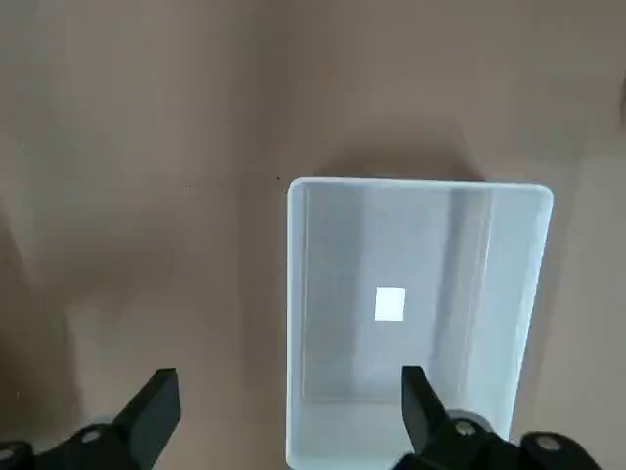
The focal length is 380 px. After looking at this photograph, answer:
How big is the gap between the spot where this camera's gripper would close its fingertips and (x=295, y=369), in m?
0.32

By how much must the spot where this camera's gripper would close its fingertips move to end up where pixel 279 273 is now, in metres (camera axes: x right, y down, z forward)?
(-0.034, -0.010, 0.302)

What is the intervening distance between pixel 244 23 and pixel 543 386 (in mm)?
570

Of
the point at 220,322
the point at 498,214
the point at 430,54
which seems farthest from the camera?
the point at 220,322

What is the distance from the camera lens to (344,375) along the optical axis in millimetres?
494

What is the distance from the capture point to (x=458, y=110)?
16.11 inches

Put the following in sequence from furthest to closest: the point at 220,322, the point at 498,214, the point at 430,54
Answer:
the point at 220,322, the point at 498,214, the point at 430,54

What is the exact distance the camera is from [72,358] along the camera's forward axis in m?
0.49

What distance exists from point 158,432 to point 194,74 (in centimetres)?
37.5

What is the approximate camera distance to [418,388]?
12.0 cm

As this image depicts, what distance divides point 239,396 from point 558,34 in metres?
0.56

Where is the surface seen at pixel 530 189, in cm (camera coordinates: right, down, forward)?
(19.6, -4.3, 34.0)

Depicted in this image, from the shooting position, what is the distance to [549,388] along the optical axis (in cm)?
49.4

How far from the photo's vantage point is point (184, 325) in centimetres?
47.6

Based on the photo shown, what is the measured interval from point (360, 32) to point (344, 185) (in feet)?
0.52

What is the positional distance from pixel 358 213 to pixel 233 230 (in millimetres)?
148

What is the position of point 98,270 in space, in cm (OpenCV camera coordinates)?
(-26.4, 4.2, 46.0)

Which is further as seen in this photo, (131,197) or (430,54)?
(131,197)

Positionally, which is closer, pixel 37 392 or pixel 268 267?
pixel 268 267

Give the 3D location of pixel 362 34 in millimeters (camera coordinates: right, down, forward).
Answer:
(50, -210, 392)

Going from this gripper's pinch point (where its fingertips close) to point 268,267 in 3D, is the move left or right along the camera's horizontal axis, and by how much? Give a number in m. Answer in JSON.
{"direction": "left", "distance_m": 0.046}

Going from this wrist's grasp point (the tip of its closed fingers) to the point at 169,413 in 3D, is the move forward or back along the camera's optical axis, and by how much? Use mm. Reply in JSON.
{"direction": "back", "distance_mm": 21}

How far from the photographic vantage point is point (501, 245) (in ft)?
1.36

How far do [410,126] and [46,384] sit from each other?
0.57 m

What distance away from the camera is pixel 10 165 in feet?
1.41

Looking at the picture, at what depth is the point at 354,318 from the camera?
0.47 m
